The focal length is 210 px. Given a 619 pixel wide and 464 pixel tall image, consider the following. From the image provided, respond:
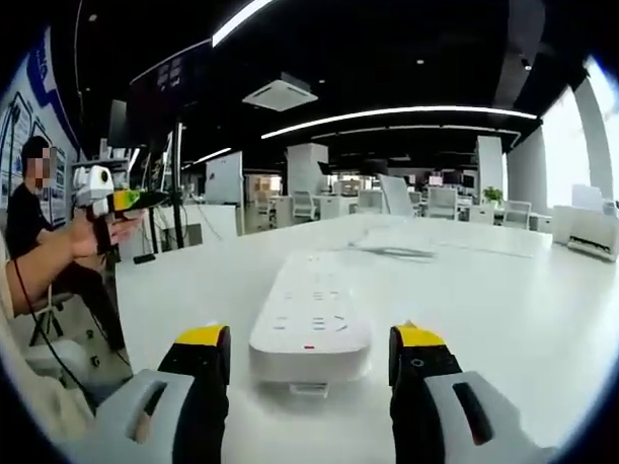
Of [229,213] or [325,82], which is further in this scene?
[325,82]

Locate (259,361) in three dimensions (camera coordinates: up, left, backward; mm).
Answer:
(-70, 27, -99)

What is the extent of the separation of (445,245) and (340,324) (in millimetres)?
475

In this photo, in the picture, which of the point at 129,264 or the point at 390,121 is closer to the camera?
the point at 129,264

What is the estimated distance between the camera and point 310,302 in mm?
155

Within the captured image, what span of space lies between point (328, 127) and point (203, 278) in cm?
538.8

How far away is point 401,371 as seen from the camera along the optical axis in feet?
0.216

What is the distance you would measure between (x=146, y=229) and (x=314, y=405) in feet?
5.877

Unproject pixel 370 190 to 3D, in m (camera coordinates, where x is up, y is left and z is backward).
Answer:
(0.722, -1.069, -3.611)

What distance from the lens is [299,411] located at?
9.1 centimetres

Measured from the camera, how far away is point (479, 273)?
0.280 meters

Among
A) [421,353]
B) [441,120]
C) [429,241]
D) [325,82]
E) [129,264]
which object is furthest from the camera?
[441,120]

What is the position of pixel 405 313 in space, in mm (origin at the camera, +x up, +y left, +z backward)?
(-85, -101, -196)

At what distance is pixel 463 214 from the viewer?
2679mm

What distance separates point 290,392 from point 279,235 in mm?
504

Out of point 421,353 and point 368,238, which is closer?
point 421,353

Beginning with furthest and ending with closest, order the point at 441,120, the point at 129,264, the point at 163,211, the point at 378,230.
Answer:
the point at 441,120
the point at 163,211
the point at 378,230
the point at 129,264

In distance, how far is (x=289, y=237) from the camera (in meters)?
0.577

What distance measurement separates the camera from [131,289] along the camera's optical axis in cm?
21.9

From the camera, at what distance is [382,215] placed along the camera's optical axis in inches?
42.85

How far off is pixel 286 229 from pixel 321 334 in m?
0.573

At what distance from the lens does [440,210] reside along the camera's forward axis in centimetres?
268.1

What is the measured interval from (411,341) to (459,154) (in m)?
6.313
